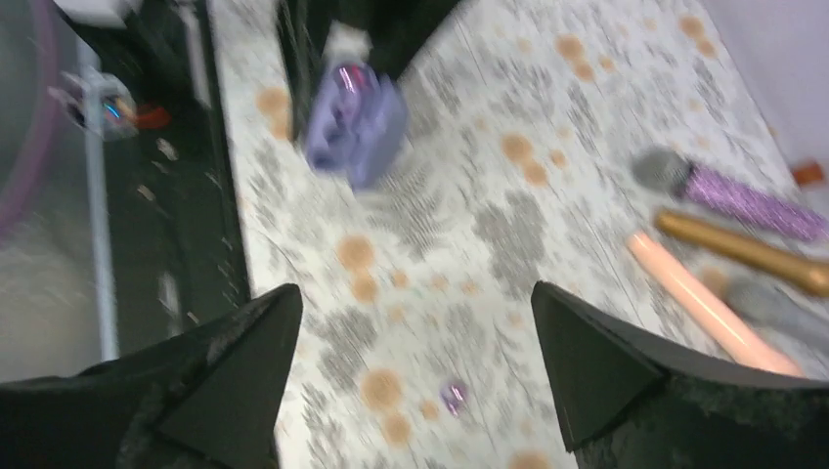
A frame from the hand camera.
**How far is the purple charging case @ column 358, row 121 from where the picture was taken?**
approximately 216 mm

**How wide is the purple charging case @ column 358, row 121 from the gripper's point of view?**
approximately 48 mm

